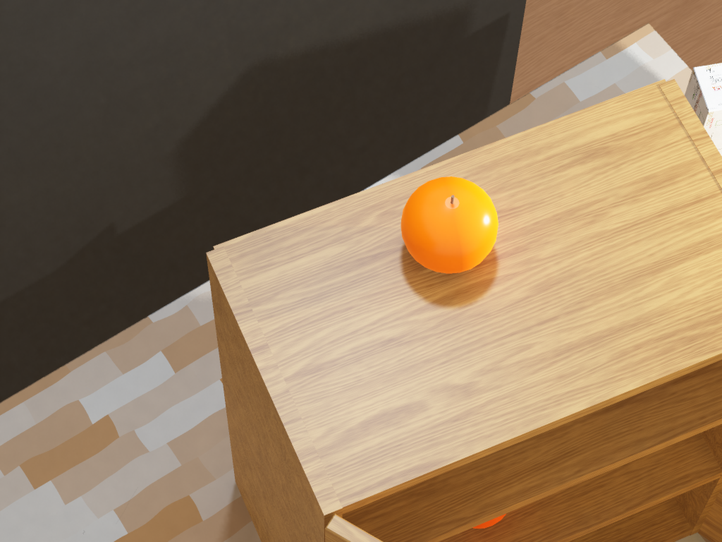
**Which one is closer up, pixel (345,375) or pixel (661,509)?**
pixel (345,375)

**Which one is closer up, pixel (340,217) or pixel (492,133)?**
pixel (340,217)

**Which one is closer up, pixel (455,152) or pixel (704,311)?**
pixel (704,311)

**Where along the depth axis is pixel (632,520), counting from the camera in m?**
1.93

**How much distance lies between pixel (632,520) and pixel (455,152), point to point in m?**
0.49

